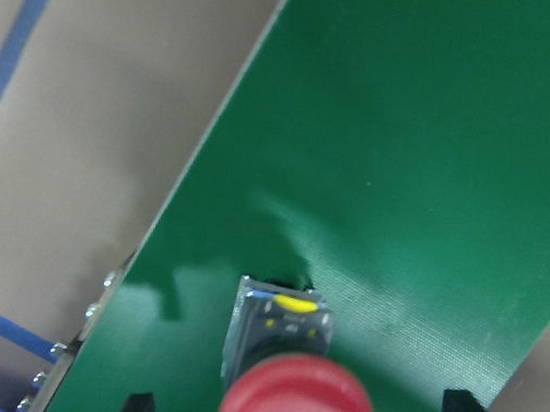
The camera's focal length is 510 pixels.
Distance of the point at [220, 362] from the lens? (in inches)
7.5 in
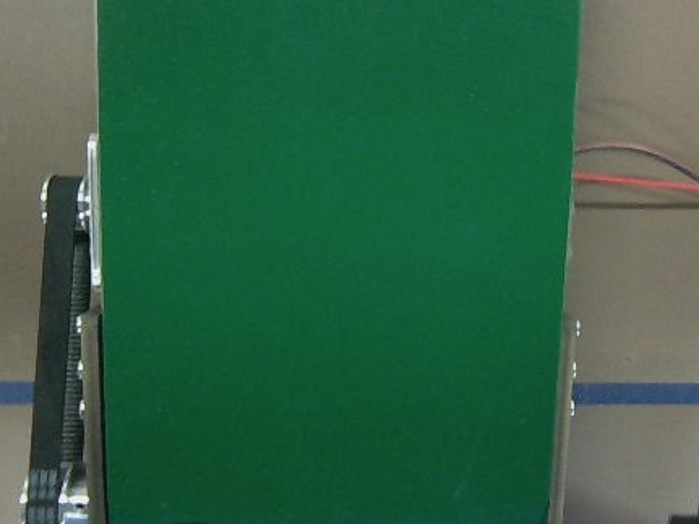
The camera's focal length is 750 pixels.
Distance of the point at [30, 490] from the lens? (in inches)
10.1 in
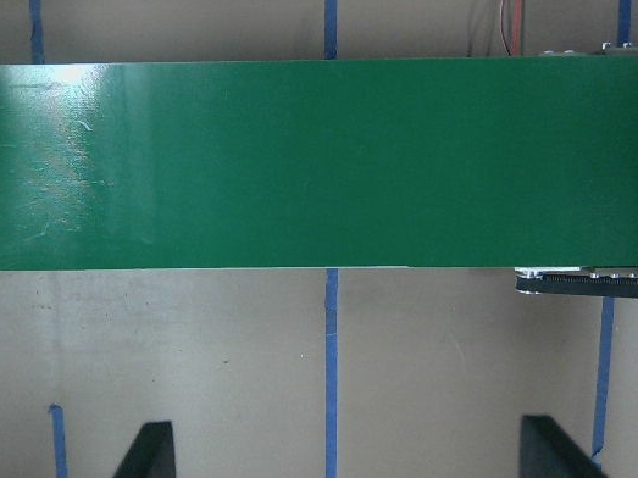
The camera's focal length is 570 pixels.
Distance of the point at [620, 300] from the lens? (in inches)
19.5 in
